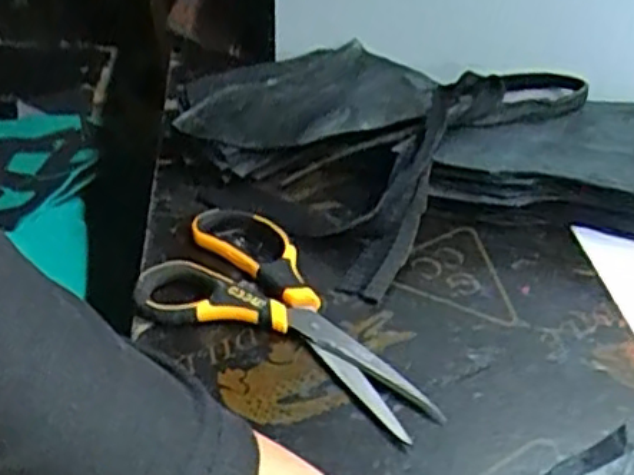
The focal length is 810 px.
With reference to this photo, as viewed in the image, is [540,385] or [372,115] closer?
[540,385]

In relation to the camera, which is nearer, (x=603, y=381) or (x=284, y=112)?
(x=603, y=381)

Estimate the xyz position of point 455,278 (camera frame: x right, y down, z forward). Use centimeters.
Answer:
(8.3, 2.4, 49.2)

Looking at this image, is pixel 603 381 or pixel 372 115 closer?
pixel 603 381

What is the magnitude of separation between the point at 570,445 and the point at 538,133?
21.6 centimetres

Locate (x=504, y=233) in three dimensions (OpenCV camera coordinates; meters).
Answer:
(0.120, -0.002, 0.524)

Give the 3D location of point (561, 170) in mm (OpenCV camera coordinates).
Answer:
(151, -41, 509)

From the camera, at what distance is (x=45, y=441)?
0.205m

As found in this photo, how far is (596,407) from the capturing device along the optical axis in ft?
1.317

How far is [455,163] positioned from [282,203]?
0.121 m

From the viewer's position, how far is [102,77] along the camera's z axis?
130.0 cm

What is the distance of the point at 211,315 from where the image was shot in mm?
463

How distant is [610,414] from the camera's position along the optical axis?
0.396 meters

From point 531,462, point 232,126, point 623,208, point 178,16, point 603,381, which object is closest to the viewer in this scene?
point 531,462

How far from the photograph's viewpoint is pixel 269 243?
518mm

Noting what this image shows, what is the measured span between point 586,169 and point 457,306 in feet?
0.394

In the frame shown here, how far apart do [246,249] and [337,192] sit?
82 millimetres

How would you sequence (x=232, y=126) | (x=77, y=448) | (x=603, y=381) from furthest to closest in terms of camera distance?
(x=232, y=126) > (x=603, y=381) > (x=77, y=448)

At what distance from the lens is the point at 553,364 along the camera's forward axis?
0.429 m

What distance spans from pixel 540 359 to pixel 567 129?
0.166 metres

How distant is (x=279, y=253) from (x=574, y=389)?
192mm

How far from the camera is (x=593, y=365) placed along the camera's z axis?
428 mm

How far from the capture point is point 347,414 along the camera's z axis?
1.332ft
